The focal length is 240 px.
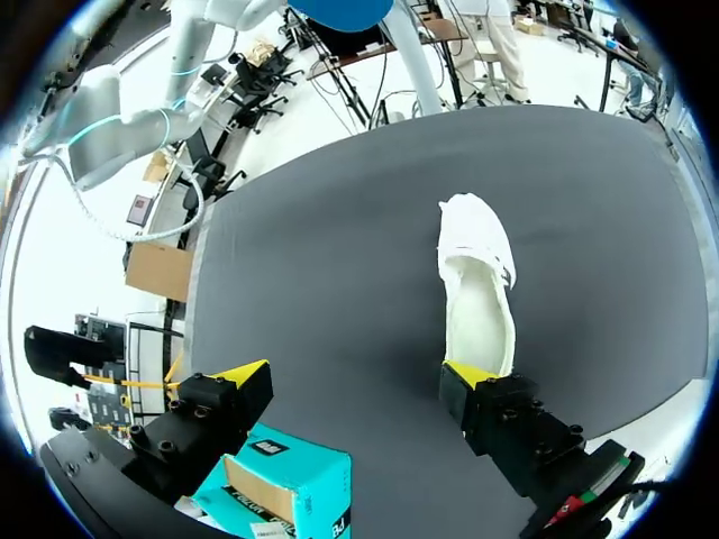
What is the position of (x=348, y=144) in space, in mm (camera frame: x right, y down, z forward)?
(-20, -321, 518)

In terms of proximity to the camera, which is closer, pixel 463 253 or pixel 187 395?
pixel 187 395

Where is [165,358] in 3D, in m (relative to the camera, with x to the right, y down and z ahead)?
(-2.345, 1.022, 2.070)

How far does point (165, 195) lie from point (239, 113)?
1409 millimetres

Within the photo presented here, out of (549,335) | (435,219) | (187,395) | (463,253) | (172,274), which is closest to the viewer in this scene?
(187,395)

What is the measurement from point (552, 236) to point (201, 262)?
94.8 centimetres

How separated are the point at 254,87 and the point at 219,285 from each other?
2831 millimetres

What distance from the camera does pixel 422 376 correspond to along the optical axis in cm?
31.8

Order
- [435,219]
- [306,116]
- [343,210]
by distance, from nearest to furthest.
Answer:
[435,219], [343,210], [306,116]

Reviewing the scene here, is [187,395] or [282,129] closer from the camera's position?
[187,395]

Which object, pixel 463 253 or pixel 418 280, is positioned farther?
pixel 418 280

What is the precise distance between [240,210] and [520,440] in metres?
0.77

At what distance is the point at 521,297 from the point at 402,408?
0.24 metres

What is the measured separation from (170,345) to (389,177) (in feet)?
10.20

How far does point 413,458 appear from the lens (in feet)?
0.92

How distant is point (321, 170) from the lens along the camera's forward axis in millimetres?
529

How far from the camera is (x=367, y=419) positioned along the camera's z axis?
333 millimetres

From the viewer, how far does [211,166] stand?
176.0 cm

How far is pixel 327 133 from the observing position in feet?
5.96

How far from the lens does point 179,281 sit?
1743 mm

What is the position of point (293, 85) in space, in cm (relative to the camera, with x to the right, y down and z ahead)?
(-95.9, -287.6, 265.2)

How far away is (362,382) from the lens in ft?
1.17

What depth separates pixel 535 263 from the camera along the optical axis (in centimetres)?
28.2
